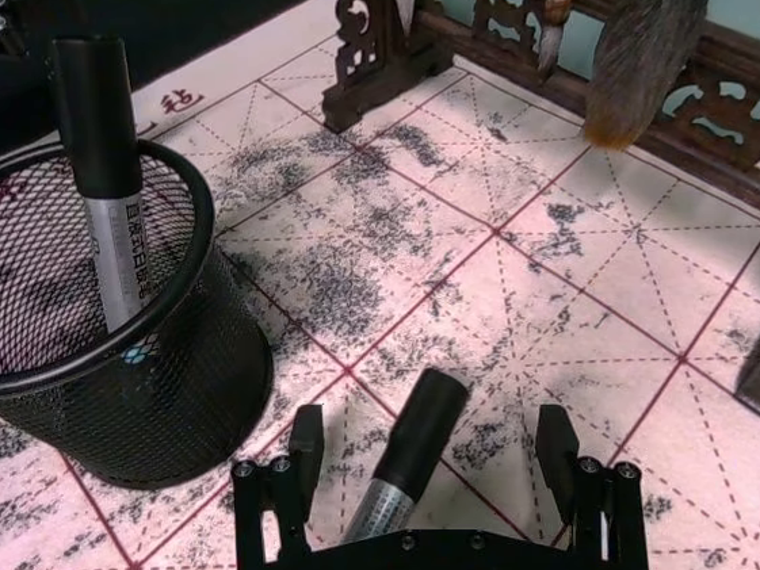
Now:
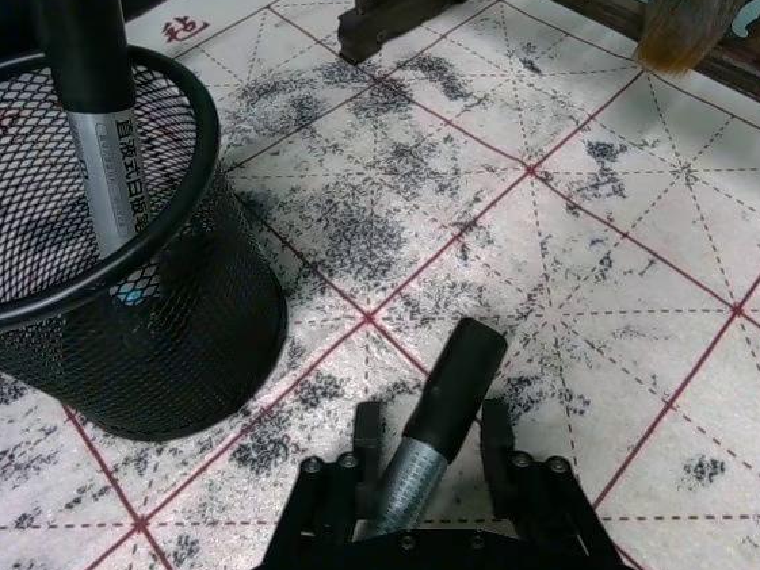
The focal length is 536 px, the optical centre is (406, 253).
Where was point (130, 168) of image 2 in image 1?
[136, 243]
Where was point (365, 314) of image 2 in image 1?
[344, 367]
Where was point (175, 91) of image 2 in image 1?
[176, 177]
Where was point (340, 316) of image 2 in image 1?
[322, 369]
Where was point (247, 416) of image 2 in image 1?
[235, 464]
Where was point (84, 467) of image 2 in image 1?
[82, 516]
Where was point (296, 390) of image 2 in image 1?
[280, 439]
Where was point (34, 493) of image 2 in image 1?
[34, 542]
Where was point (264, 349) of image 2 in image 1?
[252, 401]
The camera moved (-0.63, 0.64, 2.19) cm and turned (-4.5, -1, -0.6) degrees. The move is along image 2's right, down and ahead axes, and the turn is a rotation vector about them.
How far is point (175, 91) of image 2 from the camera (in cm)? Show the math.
Same point in image 1: (176, 177)
Lens distortion: small
Without the rotation = (176, 177) rotated by (4.5, 1, 0.6) degrees = (185, 132)
Shift in y = 132 - 91 = 41 px
Pixels from centre = 132 - 253 = -121 px
Depth = (focal length * move down - pixels from centre * move ahead) / shift = (536 * 0.64 - (-121) * 2.19) / 41 = (343.04 - (-264.99)) / 41 = 608.03 / 41 = 14.8 cm
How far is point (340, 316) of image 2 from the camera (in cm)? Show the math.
Same point in image 1: (322, 369)
Lens distortion: small
Without the rotation = (322, 369) rotated by (4.5, 1, 0.6) degrees = (332, 325)
Shift in y = 325 - 316 = 9 px, too small to triangulate
Depth ≈ 20.3 cm
